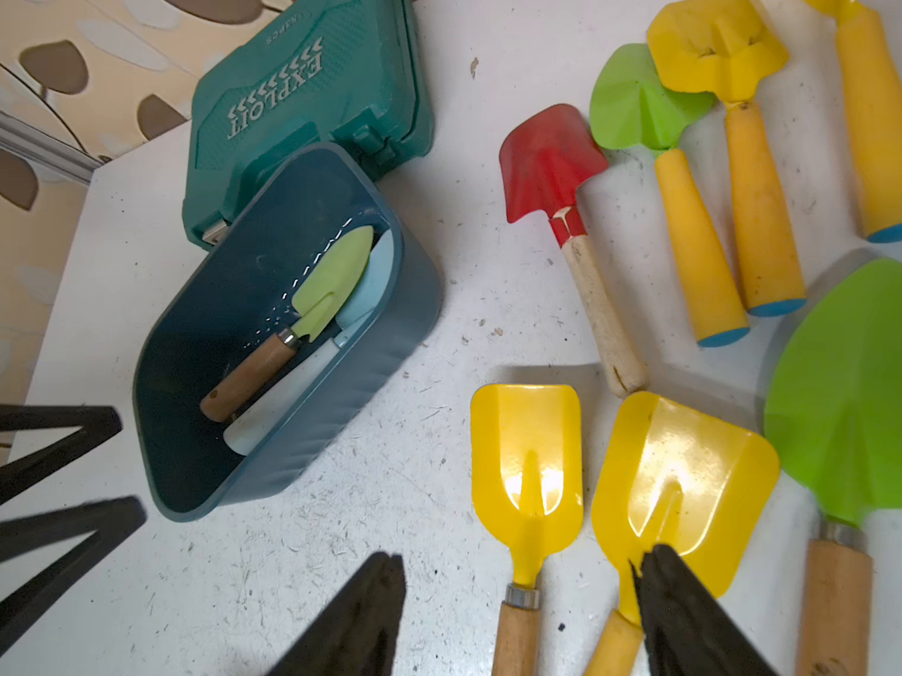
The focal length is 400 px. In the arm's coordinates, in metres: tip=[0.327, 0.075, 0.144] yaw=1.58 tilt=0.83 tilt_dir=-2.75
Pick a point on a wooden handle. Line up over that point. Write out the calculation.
Wooden handle: at (837, 591)
Where the gripper would land: (605, 523)
Offset right in the image ≈ 0.091 m
Offset up in the image ≈ -0.020 m
Image right, in the arm's axes = (cos(yaw), sin(yaw)) = (cos(1.58), sin(1.58)) = (-0.009, 1.000)
Image up, in the arm's axes = (-sin(yaw), cos(yaw)) = (-1.000, -0.009)
Move = offset right × image right + offset up × image up = 0.091 × (-0.009, 1.000) + (-0.020) × (-1.000, -0.009) = (0.019, 0.091) m
Target = tip + move = (0.327, 0.075) + (0.019, 0.091) = (0.346, 0.166) m
Length of the move = √(0.019² + 0.091²) = 0.093 m
Lined up before the move (within 0.02 m)? 0.093 ≥ 0.02, so no
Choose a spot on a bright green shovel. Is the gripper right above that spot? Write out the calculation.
Bright green shovel: at (868, 396)
Where the gripper would land: (605, 523)
Offset right in the image ≈ 0.120 m
Offset up in the image ≈ 0.054 m
Image right, in the arm's axes = (cos(yaw), sin(yaw)) = (cos(1.58), sin(1.58)) = (-0.009, 1.000)
Image up, in the arm's axes = (-sin(yaw), cos(yaw)) = (-1.000, -0.009)
Move = offset right × image right + offset up × image up = 0.120 × (-0.009, 1.000) + 0.054 × (-1.000, -0.009) = (-0.055, 0.120) m
Target = tip + move = (0.327, 0.075) + (-0.055, 0.120) = (0.272, 0.195) m
Length of the move = √((-0.055)² + 0.120²) = 0.132 m
Lined up (within 0.02 m)? 0.132 ≥ 0.02, so no
